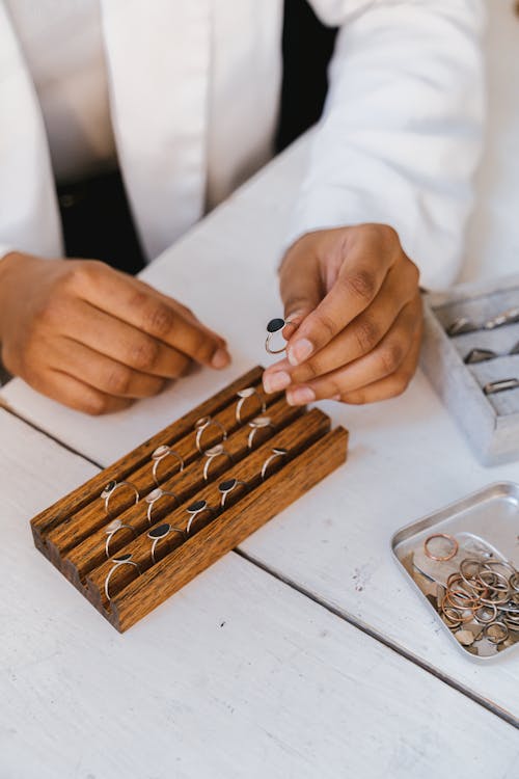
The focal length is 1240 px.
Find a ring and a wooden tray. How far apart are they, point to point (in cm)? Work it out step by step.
Ring: at (115, 566), depth ≈ 62.0 cm
Wooden tray: at (190, 485), depth ≈ 65.9 cm
Difference across the image ≈ 5.1 cm
Depth difference = 65.9 - 62.0 = 3.9 cm
Straight-line distance = √(difference across the image² + depth difference²) = √(5.1² + 3.9²) = 6.4 cm
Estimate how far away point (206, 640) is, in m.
0.622
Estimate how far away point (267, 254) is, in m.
0.825
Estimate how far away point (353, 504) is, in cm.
68.0
